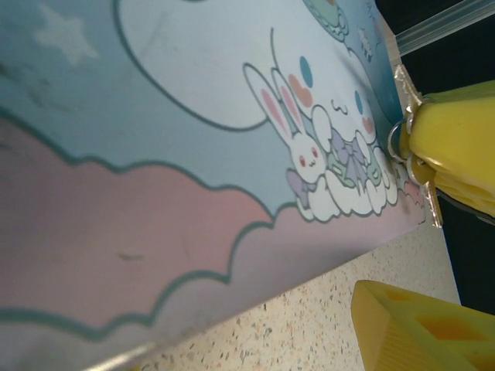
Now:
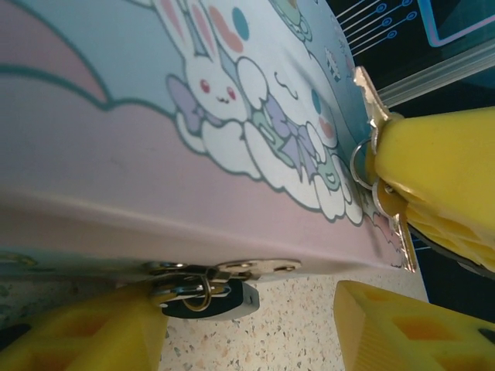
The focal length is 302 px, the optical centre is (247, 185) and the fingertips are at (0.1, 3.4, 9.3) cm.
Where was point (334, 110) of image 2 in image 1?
[371, 97]
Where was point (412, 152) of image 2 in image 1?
[441, 134]
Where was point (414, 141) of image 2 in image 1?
[443, 125]
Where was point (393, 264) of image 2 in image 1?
[419, 222]
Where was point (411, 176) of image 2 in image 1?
[441, 152]
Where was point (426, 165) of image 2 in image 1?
[452, 145]
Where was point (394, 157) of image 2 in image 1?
[426, 137]
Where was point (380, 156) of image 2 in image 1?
[414, 136]
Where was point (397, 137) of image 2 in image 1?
[429, 120]
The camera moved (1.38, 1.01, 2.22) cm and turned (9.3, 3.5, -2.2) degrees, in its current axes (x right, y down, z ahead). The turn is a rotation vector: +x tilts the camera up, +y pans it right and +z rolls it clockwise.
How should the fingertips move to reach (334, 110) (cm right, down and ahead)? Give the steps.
Match in image 1: (371, 97)
Lens distortion: small
Without the rotation = (371, 97) rotated by (-9.3, -3.5, 2.2) degrees = (349, 154)
Disparity in y = 154 − 110 = 44 px
Pixels from centre = 154 − 185 = -31 px
Depth = (focal length × move down − pixels from centre × move ahead) / disparity = (302 × 1.01 − (-31) × 2.22) / 44 = (305.02 − (-68.82)) / 44 = 373.84 / 44 = 8.5 cm
Right of the camera = (x − centre x) × depth / focal length = (334 − 247) × 8.5 / 302 = 2.4 cm
Down from the camera = (y − centre y) × depth / focal length = (110 − 185) × 8.5 / 302 = -2.1 cm
From the fingertips = (right, down, depth) − fingertips = (2.4, -2.1, 8.5) − (0.1, 3.4, 9.3) = (2.3, -5.5, -0.8) cm
Between the fingers? no
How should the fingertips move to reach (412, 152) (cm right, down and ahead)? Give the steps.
Match in image 1: (441, 134)
Lens distortion: small
Without the rotation = (441, 134) rotated by (-9.3, -3.5, 2.2) degrees = (415, 191)
Disparity in y = 191 − 152 = 39 px
Pixels from centre = 191 − 185 = 6 px
Depth = (focal length × move down − pixels from centre × move ahead) / disparity = (302 × 1.01 − 6 × 2.22) / 39 = (305.02 − 13.32) / 39 = 291.7 / 39 = 7.5 cm
Right of the camera = (x − centre x) × depth / focal length = (412 − 247) × 7.5 / 302 = 4.1 cm
Down from the camera = (y − centre y) × depth / focal length = (152 − 185) × 7.5 / 302 = -0.8 cm
From the fingertips = (right, down, depth) − fingertips = (4.1, -0.8, 7.5) − (0.1, 3.4, 9.3) = (4.0, -4.2, -1.8) cm
Between the fingers? no
